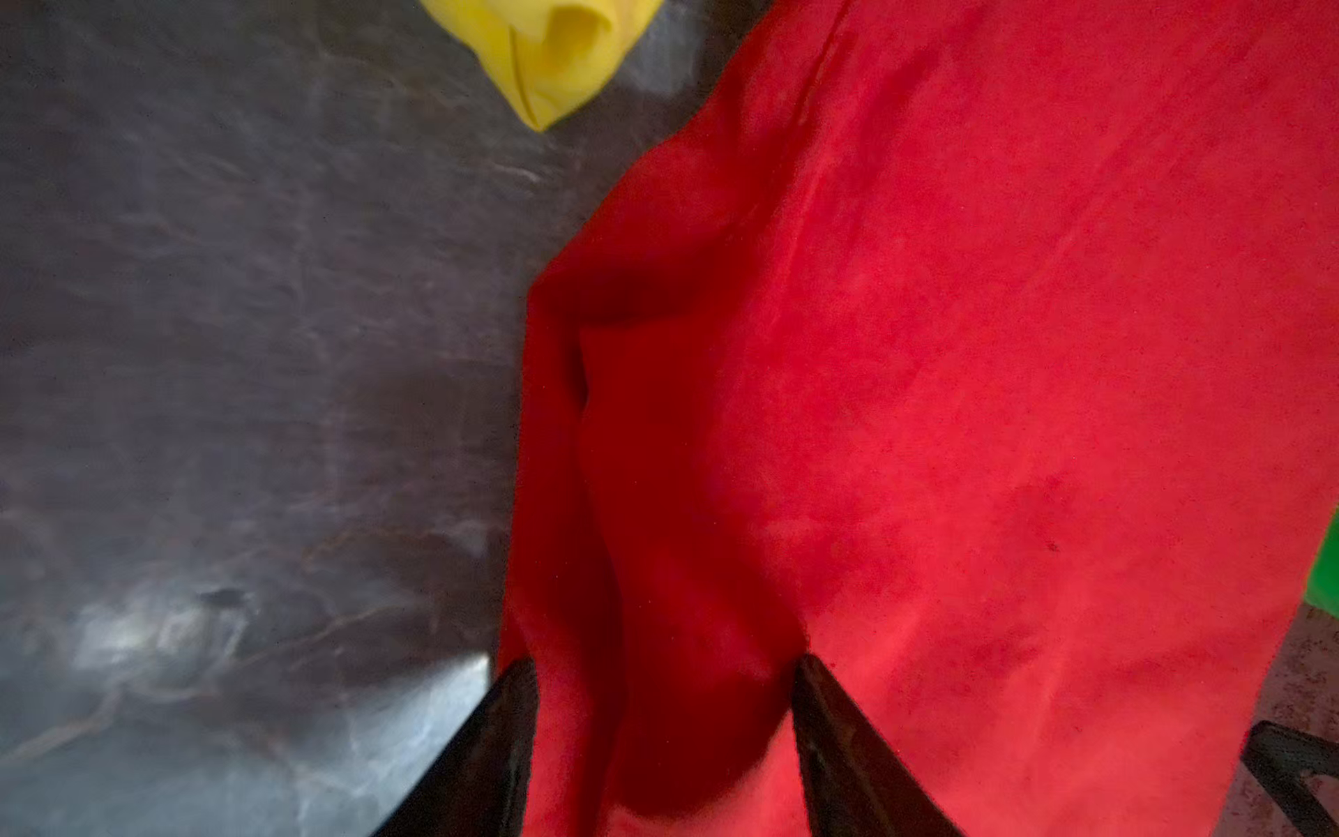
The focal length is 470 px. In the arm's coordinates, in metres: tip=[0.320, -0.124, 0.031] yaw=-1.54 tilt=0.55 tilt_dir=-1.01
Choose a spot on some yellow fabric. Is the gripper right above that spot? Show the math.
Yellow fabric: at (551, 47)
Where the gripper would land: (660, 687)
Offset right in the image ≈ -0.017 m
Offset up in the image ≈ 0.103 m
Image right, in the arm's axes = (cos(yaw), sin(yaw)) = (cos(-1.54), sin(-1.54)) = (0.031, -1.000)
Image up, in the arm's axes = (-sin(yaw), cos(yaw)) = (1.000, 0.031)
Move = offset right * image right + offset up * image up = -0.017 * (0.031, -1.000) + 0.103 * (1.000, 0.031) = (0.102, 0.020) m
Target = tip + move = (0.320, -0.124) + (0.102, 0.020) = (0.422, -0.104) m
Length of the move = sqrt(0.102^2 + 0.020^2) = 0.104 m
Lined up (within 0.02 m)? 0.104 >= 0.02, so no
